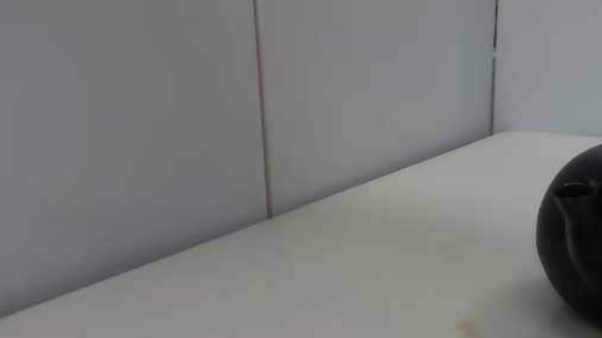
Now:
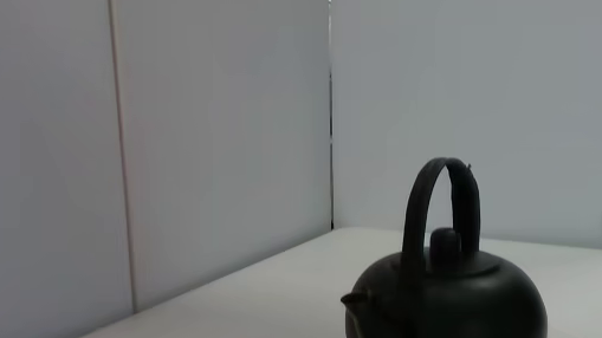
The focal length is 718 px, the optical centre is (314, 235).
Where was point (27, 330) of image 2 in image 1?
[153, 230]
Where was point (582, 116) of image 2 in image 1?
out of view
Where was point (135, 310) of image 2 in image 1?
[270, 214]
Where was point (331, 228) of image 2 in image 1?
[491, 133]
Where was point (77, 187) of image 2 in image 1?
[206, 66]
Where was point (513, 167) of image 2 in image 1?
out of view
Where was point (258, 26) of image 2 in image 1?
out of view
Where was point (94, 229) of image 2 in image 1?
[224, 118]
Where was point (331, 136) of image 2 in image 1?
[496, 21]
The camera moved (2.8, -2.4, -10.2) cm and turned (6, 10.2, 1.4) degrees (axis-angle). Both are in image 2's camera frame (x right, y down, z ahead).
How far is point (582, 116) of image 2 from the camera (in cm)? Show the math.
Match in image 1: out of view, so can't triangulate
Depth by eye ≈ 82.2 cm
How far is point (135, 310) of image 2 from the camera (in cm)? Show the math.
Match in image 1: (270, 214)
Lens distortion: small
With the camera's turn undone = (270, 214) rotated by (-6, -10.2, -1.4) degrees = (139, 293)
Disparity in y = 293 − 310 = -17 px
Pixels from centre = 293 − 235 = 58 px
Depth = (focal length × move down − pixels from centre × move ahead) / disparity = (718 × (-2.4) − 58 × (-10.2)) / (-17) = (-1723.2 − (-591.6)) / (-17) = -1131.6 / (-17) = 66.6 cm
